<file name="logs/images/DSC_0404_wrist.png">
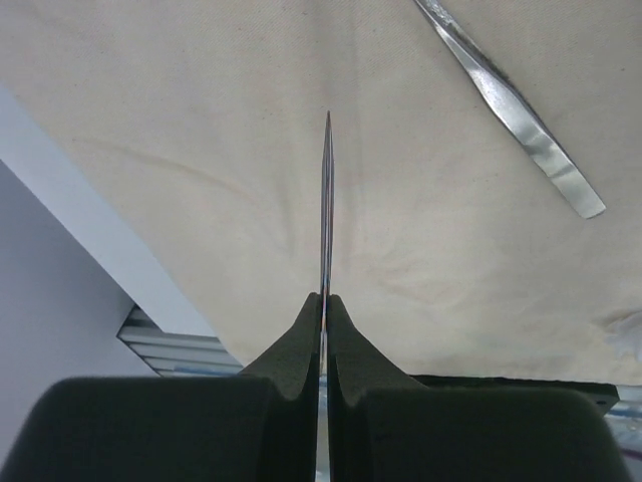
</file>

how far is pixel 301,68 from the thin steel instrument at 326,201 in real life 65mm
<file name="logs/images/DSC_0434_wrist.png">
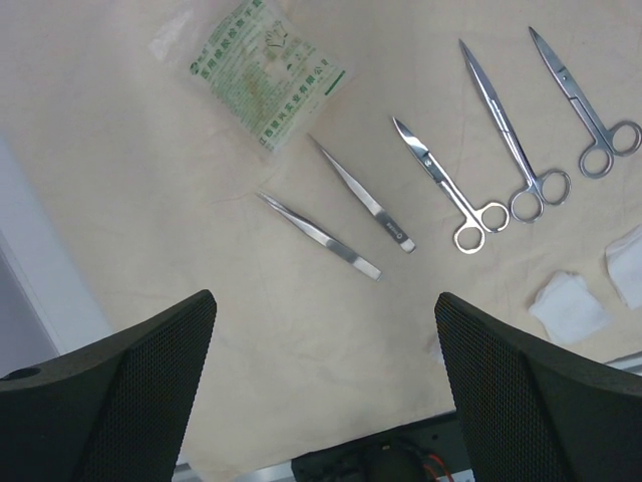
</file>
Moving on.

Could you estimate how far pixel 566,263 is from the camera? 347mm
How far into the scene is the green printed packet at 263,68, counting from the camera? 263mm
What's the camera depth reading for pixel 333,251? 332mm
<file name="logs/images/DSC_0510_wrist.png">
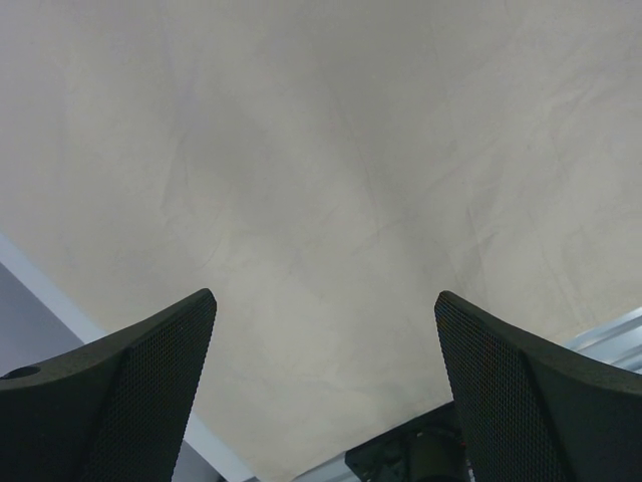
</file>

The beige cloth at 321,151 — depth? 331mm
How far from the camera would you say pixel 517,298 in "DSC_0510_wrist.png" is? 359mm
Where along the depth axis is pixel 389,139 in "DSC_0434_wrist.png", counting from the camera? 307mm
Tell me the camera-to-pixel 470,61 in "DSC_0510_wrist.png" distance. 293mm
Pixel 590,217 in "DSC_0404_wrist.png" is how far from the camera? 169mm
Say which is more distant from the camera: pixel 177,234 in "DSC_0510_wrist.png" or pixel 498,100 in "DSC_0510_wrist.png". pixel 177,234 in "DSC_0510_wrist.png"
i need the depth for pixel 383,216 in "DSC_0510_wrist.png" 345mm
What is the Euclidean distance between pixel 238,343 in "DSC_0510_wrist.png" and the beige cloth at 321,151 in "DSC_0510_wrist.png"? 222mm
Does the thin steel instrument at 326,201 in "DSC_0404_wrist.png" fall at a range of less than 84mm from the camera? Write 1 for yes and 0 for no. 0
